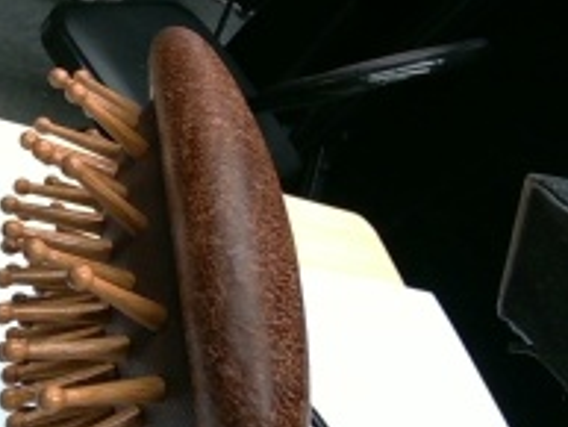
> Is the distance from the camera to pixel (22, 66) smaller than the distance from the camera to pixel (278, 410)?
No
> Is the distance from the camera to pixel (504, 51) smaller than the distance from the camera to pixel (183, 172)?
No
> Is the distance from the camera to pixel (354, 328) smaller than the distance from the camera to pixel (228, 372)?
No
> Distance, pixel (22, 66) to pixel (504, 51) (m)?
I get 1.018 metres.
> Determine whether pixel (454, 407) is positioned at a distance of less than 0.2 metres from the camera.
No
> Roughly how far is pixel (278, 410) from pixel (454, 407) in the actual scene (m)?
About 0.486 metres.
